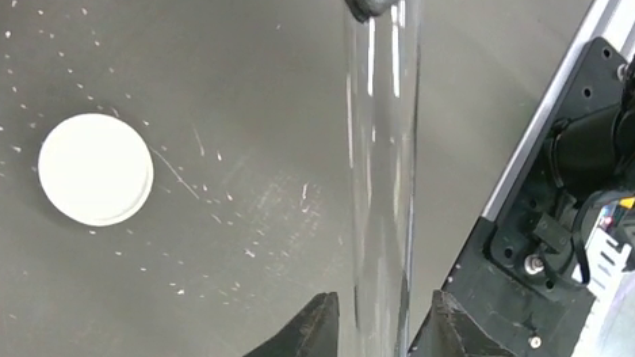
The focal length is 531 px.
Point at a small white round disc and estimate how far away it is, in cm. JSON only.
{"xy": [95, 171], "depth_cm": 25.1}
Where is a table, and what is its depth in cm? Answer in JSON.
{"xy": [211, 48], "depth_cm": 29.2}
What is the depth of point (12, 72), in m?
0.25
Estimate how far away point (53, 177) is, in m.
0.24
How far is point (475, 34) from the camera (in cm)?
36.7
